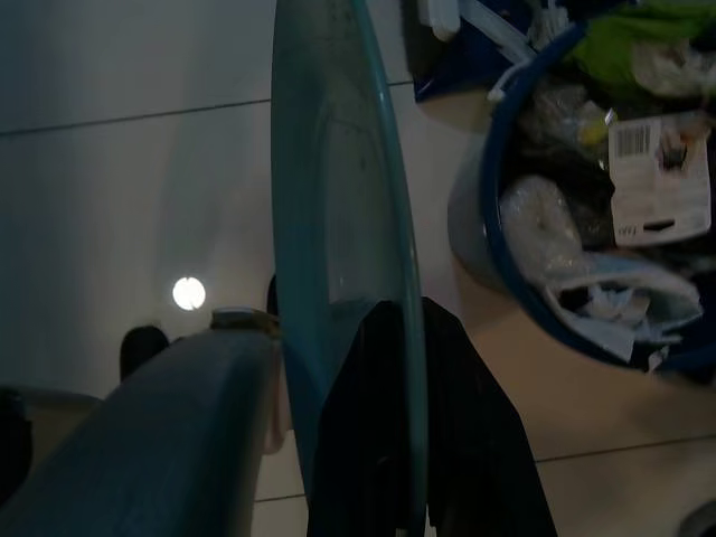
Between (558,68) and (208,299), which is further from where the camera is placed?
(208,299)

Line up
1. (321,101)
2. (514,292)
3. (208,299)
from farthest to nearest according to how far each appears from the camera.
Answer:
(208,299) → (514,292) → (321,101)

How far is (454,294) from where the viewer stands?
662 mm

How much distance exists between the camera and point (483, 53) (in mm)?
620

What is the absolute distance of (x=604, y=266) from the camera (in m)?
0.37

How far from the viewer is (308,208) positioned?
0.19 m

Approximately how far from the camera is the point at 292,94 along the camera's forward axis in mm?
174

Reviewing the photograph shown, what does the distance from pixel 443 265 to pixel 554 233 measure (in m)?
0.29

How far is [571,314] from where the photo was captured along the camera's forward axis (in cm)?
36.3

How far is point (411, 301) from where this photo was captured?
72 mm

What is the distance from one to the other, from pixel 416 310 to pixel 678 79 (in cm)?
42.5

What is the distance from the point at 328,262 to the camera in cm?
18.1

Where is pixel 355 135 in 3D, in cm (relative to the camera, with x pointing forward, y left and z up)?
(13.2, 0.0, 3.7)

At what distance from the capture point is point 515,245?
37.7cm

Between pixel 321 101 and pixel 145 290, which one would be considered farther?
pixel 145 290

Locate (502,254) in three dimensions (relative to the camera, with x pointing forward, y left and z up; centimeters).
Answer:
(36.9, -11.9, 0.6)

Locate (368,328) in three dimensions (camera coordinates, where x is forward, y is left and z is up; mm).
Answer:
(83, -2, -12)

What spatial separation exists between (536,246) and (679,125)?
0.16 meters

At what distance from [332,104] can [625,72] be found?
34.6 cm

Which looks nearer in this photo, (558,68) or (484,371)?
(484,371)

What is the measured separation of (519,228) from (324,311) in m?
0.25

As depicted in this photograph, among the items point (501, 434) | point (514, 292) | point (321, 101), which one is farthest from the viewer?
point (514, 292)

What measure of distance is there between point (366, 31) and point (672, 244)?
1.374 feet
